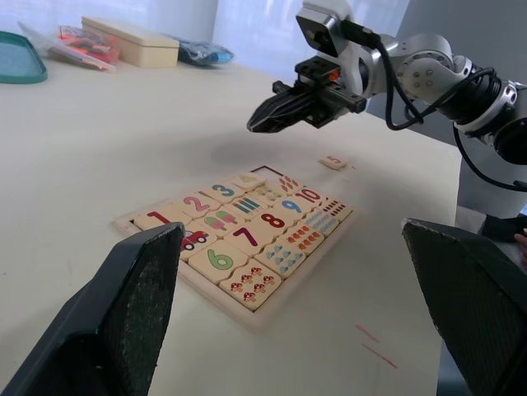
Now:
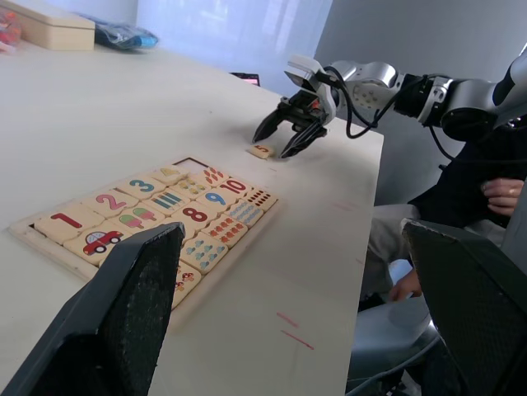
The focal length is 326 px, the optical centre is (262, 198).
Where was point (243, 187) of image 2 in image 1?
[317, 197]
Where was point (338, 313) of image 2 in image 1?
[421, 332]
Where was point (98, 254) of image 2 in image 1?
[187, 251]
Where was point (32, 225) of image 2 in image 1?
[132, 221]
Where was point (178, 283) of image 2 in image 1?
[259, 285]
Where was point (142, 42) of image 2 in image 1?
[219, 58]
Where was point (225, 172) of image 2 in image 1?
[299, 181]
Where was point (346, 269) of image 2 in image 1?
hidden
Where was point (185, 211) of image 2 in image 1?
[264, 217]
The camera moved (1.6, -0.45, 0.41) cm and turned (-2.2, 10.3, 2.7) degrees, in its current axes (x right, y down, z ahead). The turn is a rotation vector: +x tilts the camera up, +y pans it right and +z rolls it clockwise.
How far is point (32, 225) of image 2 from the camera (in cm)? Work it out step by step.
In image 1: (132, 221)
Lens distortion: small
Corrected for the turn = (132, 221) rotated by (2.2, -10.3, -2.7) degrees = (60, 218)
Disparity in x = 60 − 32 = 28 px
Pixels from centre = 60 − 262 = -202 px
Depth = (focal length × move right − pixels from centre × move ahead) ÷ disparity = (326 × 1.6 − (-202) × 0.41) ÷ 28 = (521.6 − (-82.82)) ÷ 28 = 604.42 ÷ 28 = 21.6 cm
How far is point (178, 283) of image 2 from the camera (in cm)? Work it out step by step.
In image 1: (259, 285)
Lens distortion: small
Corrected for the turn = (259, 285) rotated by (2.2, -10.3, -2.7) degrees = (204, 274)
Disparity in x = 204 − 178 = 26 px
Pixels from centre = 204 − 262 = -58 px
Depth = (focal length × move right − pixels from centre × move ahead) ÷ disparity = (326 × 1.6 − (-58) × 0.41) ÷ 26 = (521.6 − (-23.78)) ÷ 26 = 545.38 ÷ 26 = 21.0 cm
